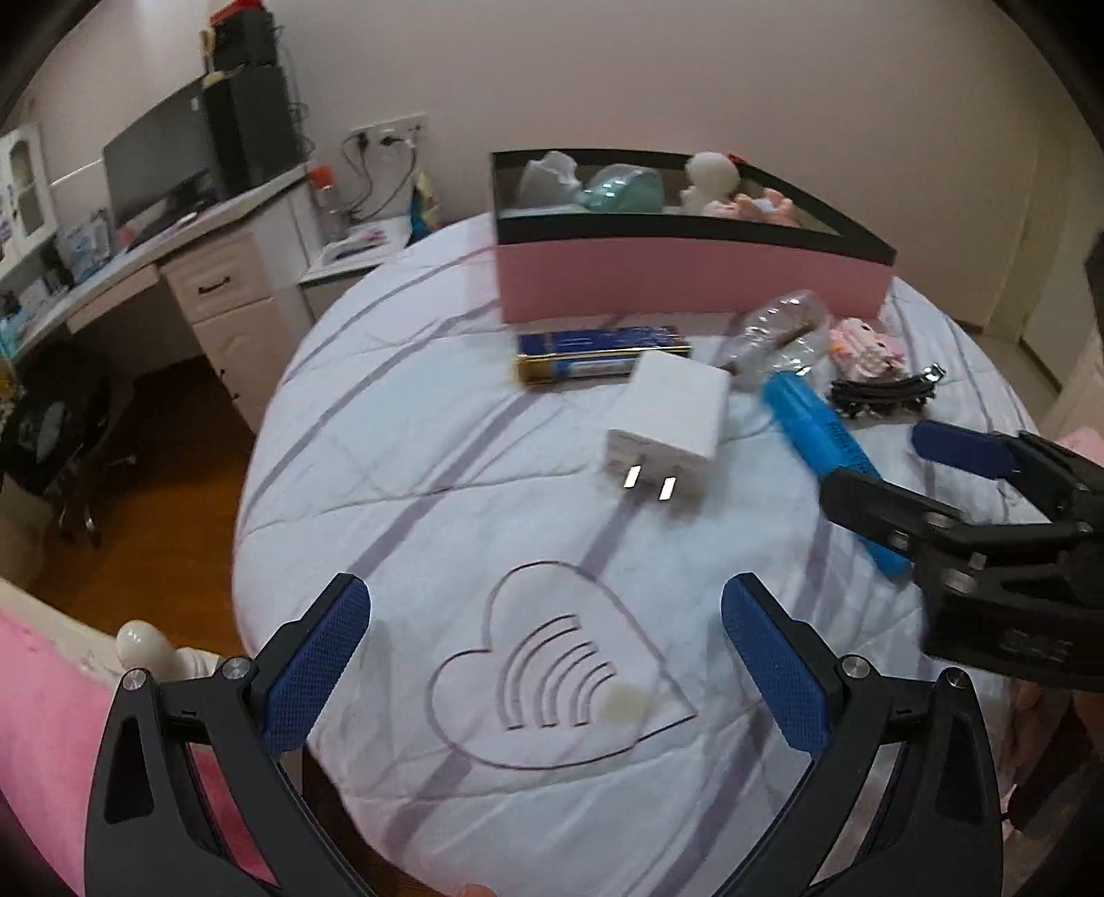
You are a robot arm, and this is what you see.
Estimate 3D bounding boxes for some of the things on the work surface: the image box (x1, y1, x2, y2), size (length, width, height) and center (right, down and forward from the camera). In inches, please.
1. white power adapter: [607, 350, 731, 501]; [2.1, 1.4, 0.7]; [1.7, -0.4, 5.9] in

